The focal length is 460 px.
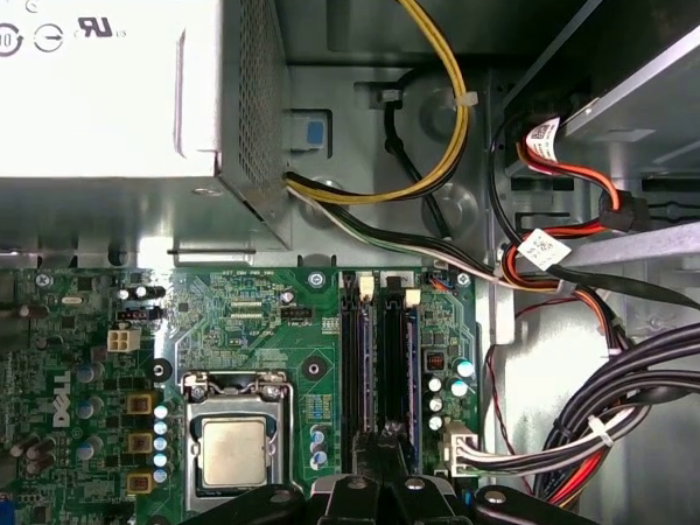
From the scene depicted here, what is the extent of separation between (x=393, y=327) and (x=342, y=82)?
13.2cm

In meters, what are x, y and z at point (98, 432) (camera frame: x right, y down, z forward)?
(-0.121, 0.082, 0.218)

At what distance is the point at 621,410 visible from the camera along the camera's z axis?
0.174m

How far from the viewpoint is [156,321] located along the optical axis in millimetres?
223

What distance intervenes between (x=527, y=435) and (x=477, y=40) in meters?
0.201

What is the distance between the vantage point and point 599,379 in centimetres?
17.8

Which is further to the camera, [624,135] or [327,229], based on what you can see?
[327,229]

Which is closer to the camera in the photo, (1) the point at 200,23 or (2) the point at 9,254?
(1) the point at 200,23

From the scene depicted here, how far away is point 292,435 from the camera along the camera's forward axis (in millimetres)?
218

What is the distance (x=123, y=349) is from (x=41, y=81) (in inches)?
5.97

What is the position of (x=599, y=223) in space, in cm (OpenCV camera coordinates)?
(9.0, -1.4, 16.7)

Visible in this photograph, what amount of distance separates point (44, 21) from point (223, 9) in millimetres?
34

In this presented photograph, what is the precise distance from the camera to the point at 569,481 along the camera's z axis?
0.175 m

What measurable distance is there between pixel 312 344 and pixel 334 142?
105 mm

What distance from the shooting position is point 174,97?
0.288ft

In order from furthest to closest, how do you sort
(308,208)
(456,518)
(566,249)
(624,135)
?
(308,208) → (624,135) → (566,249) → (456,518)

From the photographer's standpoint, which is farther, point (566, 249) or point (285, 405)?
point (285, 405)

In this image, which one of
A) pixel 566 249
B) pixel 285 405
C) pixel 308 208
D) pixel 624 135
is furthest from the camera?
pixel 308 208

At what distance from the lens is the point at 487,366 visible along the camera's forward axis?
0.778ft

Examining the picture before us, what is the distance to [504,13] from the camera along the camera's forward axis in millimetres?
197

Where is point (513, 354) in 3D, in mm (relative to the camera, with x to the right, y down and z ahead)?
(87, 49, 244)

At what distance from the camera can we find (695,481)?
245 mm

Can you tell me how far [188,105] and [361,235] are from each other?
14.0 cm
